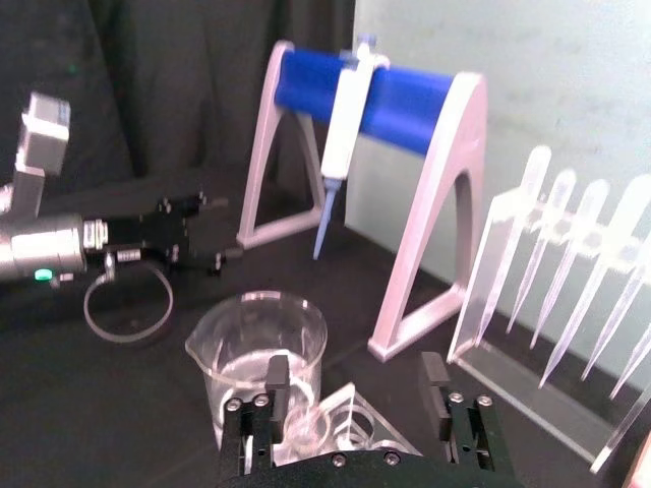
I'd like the distance from the camera to the surface at (370, 120).
[A] 405 millimeters [B] 648 millimeters
[A] 405 millimeters
Is the surface at (473, 346) more than 200 millimeters from where the picture was taken?
[A] Yes [B] No
[A] Yes
Which lies at the greater depth: the surface at (428, 328) or the surface at (49, 257)?
[A] the surface at (428, 328) [B] the surface at (49, 257)
[A] the surface at (428, 328)
Checking: how far is the surface at (367, 52) from my camera right now?
[A] 1292 millimeters [B] 207 millimeters [C] 702 millimeters [D] 381 millimeters
[D] 381 millimeters
